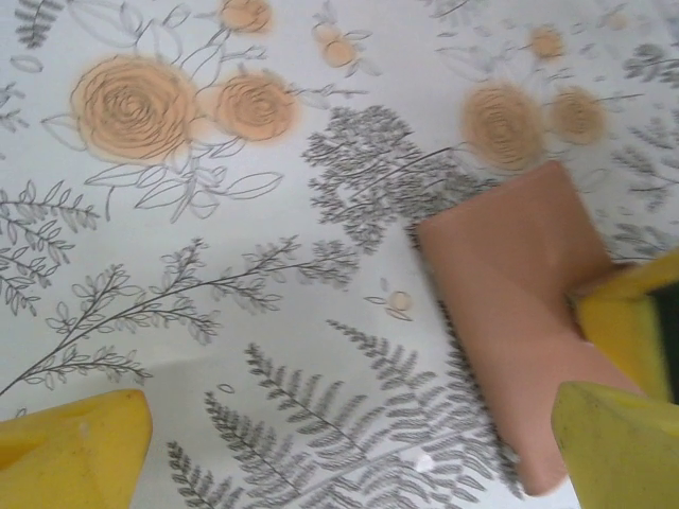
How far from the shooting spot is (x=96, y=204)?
0.135 meters

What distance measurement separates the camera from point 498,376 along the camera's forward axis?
148mm

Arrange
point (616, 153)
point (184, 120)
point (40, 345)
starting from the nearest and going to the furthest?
point (40, 345), point (184, 120), point (616, 153)

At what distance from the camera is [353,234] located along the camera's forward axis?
15.5 cm

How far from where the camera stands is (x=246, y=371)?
0.137m

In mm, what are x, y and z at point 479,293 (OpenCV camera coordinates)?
(49, 14, 149)

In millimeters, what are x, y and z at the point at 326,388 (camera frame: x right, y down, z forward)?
(-6, 46, 143)

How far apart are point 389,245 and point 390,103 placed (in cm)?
5.9

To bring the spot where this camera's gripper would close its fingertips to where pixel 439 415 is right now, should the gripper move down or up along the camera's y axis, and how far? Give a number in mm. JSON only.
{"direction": "down", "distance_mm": 24}

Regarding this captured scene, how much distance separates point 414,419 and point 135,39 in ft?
0.557

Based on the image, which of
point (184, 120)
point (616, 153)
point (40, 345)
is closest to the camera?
point (40, 345)

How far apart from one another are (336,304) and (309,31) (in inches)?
4.33

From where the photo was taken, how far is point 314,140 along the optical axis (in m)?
0.158

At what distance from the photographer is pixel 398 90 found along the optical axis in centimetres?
17.1

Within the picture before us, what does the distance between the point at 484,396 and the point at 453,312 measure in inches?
1.34

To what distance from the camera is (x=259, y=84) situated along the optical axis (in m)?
0.156

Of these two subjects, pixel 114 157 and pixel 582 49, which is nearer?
pixel 114 157

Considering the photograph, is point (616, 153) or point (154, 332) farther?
point (616, 153)

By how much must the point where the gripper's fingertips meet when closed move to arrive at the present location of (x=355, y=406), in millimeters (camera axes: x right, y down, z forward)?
(3, 19, 50)

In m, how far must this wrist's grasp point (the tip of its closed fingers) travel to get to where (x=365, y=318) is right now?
0.058

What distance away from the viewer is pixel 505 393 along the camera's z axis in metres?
0.147

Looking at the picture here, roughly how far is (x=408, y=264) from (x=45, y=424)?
0.389 feet

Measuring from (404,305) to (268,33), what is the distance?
0.388 feet

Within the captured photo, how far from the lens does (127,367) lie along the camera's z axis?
0.129 metres

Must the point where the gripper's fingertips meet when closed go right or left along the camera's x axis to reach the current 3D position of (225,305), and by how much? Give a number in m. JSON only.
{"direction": "left", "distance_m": 0.041}

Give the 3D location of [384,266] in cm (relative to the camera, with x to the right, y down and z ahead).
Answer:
(1.6, 0.4, 15.6)
